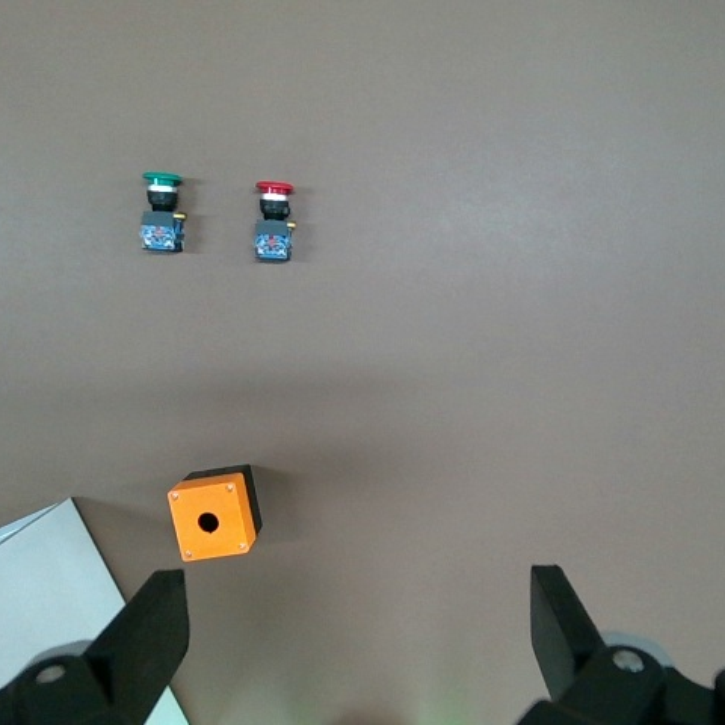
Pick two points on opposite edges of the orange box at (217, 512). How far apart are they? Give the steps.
Real span ≈ 8.8 cm
Opposite edges: (172, 522), (257, 505)
Apparent span = √((257 - 172)² + (522 - 505)²) = 87 px
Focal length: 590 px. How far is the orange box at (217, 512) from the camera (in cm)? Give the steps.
Distance = focal length × real span / apparent span = 590 × 8.8 / 87 = 59.7 cm
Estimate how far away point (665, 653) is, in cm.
68.5
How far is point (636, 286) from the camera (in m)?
0.62
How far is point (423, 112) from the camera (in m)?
0.60
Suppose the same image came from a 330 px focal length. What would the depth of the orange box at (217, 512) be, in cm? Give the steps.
Distance = focal length × real span / apparent span = 330 × 8.8 / 87 = 33.4 cm
